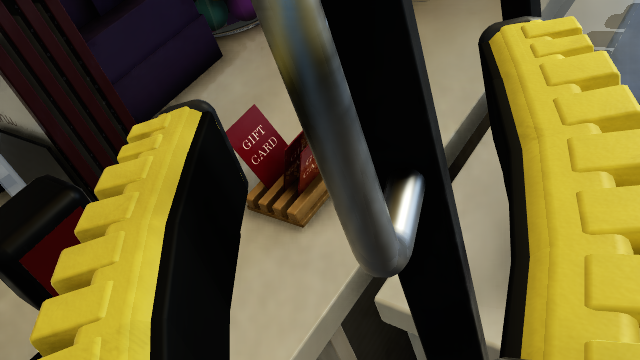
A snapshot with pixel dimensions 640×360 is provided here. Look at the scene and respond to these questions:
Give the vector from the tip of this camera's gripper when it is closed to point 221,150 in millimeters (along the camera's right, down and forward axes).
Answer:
(-31, 6, 0)

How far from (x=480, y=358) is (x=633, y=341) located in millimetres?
195

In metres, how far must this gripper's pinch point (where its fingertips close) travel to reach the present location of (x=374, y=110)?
0.03

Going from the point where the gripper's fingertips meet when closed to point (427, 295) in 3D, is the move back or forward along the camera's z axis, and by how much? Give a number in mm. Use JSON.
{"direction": "forward", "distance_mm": 82}

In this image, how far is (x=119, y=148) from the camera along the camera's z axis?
0.63 meters

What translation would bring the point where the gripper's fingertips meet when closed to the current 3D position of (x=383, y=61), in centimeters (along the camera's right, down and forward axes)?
(0.9, -1.8, 1.5)

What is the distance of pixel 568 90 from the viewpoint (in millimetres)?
99

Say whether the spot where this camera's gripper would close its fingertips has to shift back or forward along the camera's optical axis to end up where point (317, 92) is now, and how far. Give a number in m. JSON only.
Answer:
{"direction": "back", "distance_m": 0.025}

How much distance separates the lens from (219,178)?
5.29 inches

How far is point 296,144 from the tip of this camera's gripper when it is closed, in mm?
432

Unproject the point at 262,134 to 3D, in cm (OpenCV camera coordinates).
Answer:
(-6.2, -4.9, 63.2)

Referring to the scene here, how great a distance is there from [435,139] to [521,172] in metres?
0.08

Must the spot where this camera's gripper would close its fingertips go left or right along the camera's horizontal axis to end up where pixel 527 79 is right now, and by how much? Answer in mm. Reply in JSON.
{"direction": "right", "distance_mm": 29}

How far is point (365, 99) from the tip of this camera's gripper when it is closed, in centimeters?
2.8

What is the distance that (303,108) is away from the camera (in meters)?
0.12

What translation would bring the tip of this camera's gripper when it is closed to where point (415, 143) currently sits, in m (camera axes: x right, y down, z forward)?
(0.020, 0.002, 0.032)

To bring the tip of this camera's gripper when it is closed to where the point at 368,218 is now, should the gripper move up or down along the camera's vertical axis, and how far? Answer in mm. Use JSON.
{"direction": "down", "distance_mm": 22}

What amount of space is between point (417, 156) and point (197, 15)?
78.2cm

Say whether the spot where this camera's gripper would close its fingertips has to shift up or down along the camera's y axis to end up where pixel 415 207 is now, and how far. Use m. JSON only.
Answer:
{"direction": "down", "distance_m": 0.021}

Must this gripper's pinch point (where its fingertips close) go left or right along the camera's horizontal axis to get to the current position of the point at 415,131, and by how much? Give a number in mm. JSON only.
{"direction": "right", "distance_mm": 20}
